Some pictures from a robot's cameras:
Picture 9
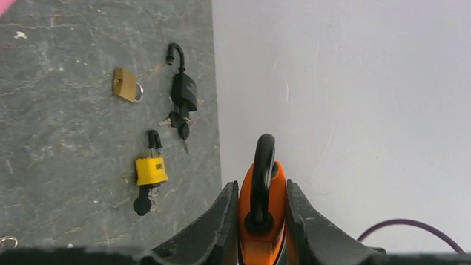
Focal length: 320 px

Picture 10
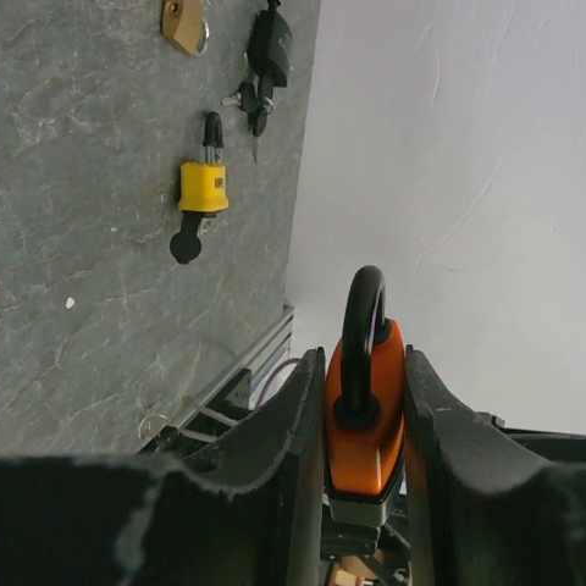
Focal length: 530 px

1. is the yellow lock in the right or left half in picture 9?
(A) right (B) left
B
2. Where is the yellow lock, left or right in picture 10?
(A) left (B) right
A
